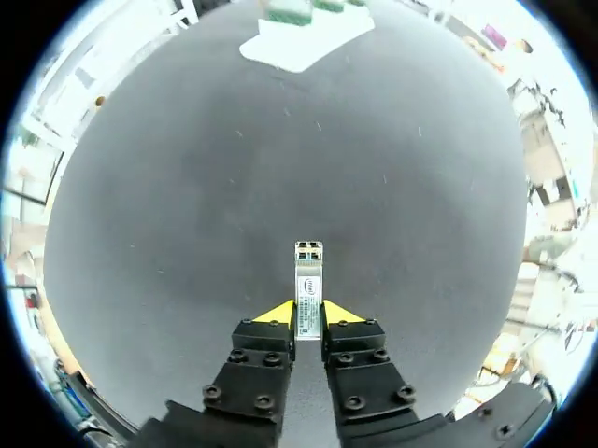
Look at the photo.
From this vantage point, how far off is the optical module at (307,282)?
A. 5 cm
B. 10 cm
B
Distance of the spot at pixel (318,190) relative to the optical module at (307,282)?
A. 3 cm
B. 2 cm
C. 1 cm
D. 6 cm
D
What is the distance between the camera and the spot at pixel (333,280)?
A. 12 cm
B. 8 cm
A
Can you tell how far the spot at pixel (203,263) is from the camera?
A. 17 cm
B. 12 cm
B
